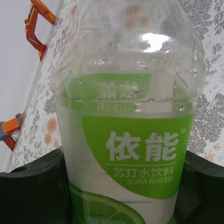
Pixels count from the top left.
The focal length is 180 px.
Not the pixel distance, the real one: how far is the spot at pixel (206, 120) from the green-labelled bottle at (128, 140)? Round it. 32 centimeters
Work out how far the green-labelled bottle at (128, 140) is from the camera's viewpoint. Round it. 6 centimeters
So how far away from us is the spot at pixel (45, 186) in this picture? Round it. 7 centimeters
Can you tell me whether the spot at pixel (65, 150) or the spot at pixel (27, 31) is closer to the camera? the spot at pixel (65, 150)
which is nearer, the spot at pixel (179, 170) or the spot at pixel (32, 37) the spot at pixel (179, 170)
